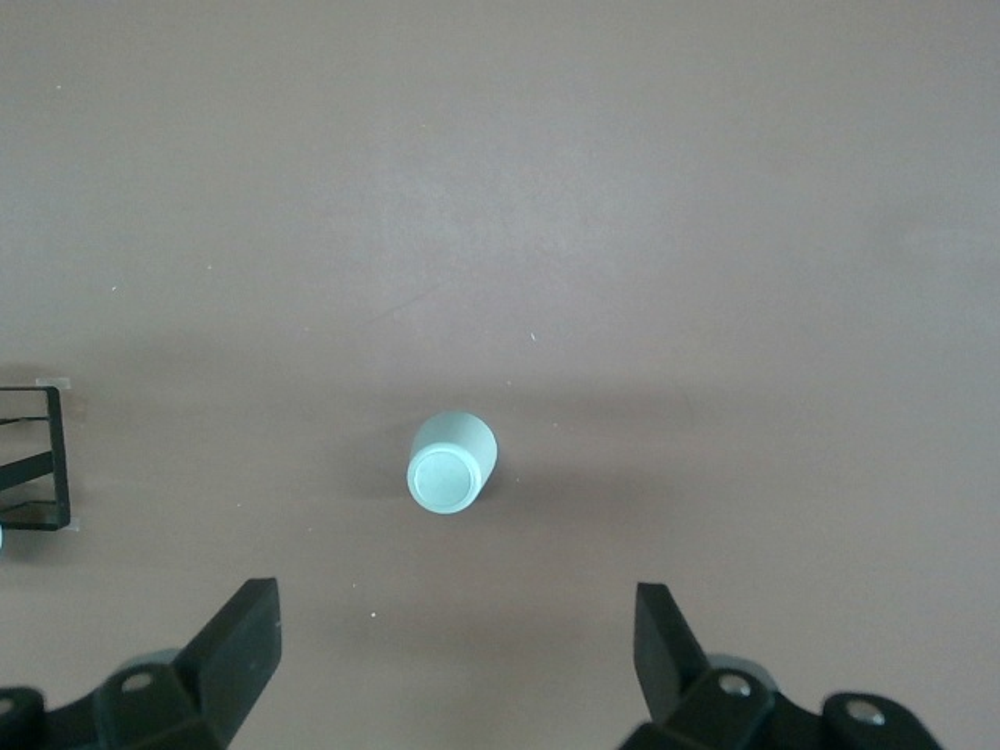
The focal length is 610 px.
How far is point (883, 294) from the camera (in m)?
0.52
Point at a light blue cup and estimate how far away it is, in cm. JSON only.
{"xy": [453, 457], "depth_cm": 45.7}
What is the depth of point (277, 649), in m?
0.15
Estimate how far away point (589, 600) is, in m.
0.56
